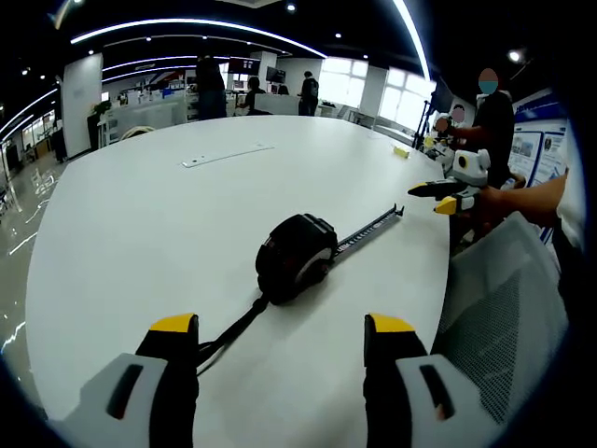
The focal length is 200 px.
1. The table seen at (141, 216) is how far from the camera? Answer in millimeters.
263 mm
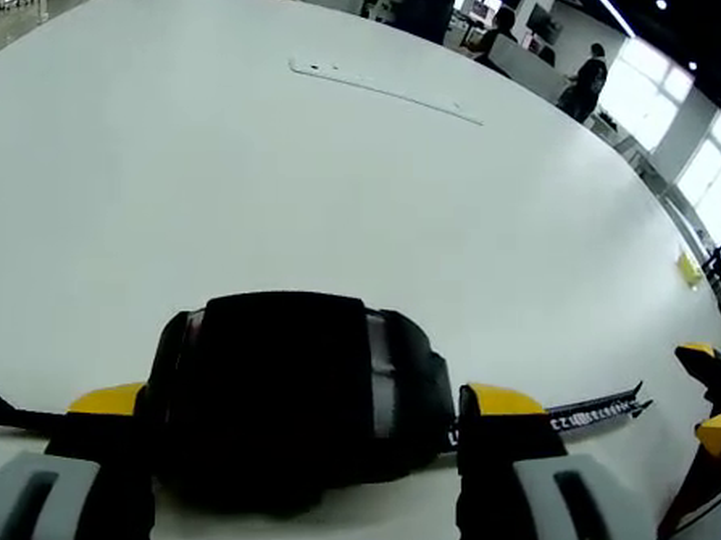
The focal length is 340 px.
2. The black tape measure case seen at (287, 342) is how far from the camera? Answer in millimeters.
63 mm
